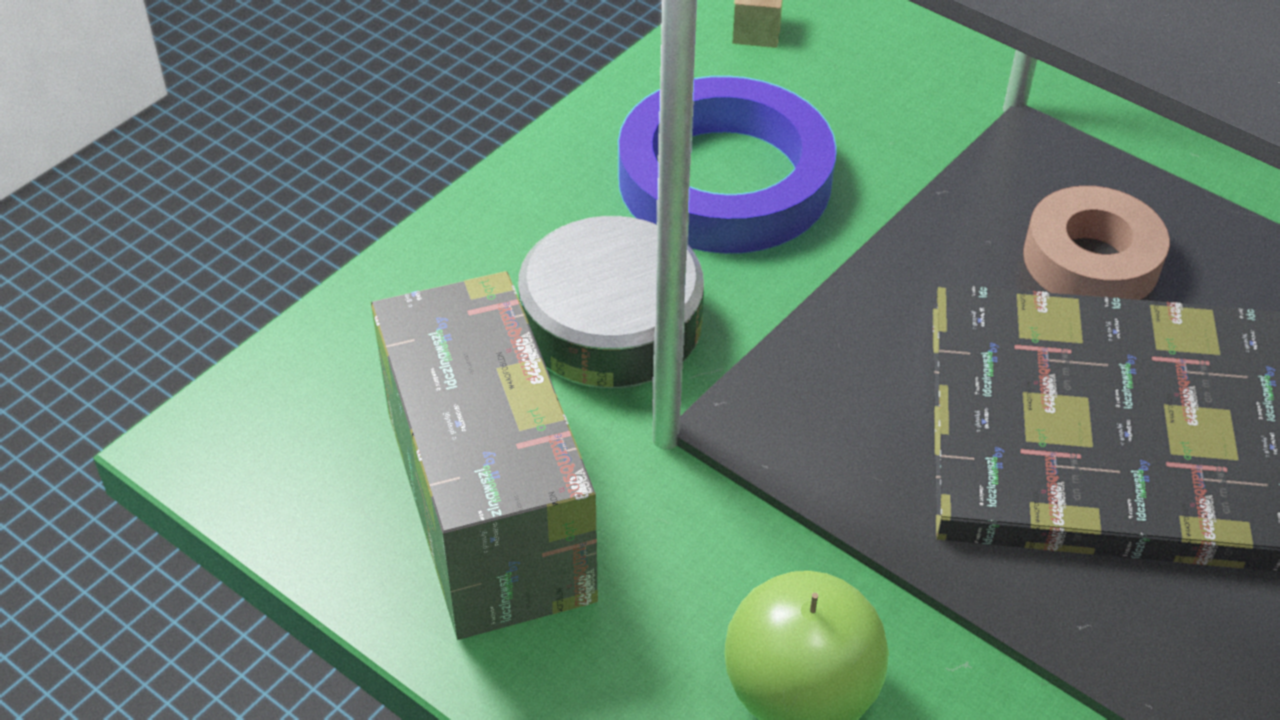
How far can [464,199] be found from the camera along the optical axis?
2.744 ft

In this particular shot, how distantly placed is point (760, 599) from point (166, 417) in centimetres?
29.2

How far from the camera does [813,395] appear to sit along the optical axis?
0.740 m

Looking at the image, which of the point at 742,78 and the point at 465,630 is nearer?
the point at 465,630

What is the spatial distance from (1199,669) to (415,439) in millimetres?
319

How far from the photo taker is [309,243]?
1973 mm

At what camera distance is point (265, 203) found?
2020 millimetres

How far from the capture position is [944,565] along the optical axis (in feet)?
2.225

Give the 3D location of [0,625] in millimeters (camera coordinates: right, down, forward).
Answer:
(-624, 259, 1607)

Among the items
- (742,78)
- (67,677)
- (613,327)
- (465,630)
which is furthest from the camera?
(67,677)

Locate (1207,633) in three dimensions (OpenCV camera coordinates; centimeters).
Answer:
(22.6, 10.9, 65.7)

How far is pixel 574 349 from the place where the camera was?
73.1 centimetres

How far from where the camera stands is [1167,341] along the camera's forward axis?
0.743 metres

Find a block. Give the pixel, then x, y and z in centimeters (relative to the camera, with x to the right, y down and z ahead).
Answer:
(757,22), at (6.5, -18.7, 91.2)

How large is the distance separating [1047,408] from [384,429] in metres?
0.292

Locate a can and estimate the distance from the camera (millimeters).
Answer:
[602, 301], 739 millimeters

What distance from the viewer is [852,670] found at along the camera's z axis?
597mm

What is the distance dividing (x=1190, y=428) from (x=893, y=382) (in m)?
0.129

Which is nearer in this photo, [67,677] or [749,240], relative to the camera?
[749,240]
